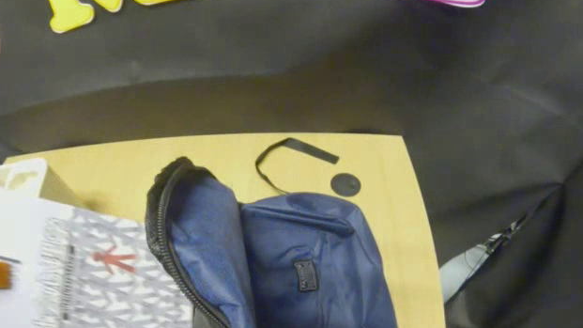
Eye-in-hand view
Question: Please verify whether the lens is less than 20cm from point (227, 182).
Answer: No

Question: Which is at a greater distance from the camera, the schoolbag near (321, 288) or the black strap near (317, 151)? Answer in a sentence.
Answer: Ranking the schoolbag near (321, 288) and the black strap near (317, 151) by depth, the farther comes out as the black strap.

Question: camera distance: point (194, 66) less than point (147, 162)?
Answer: Yes

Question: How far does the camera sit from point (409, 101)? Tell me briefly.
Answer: From the viewpoint of this photo, point (409, 101) is 56.1cm away.

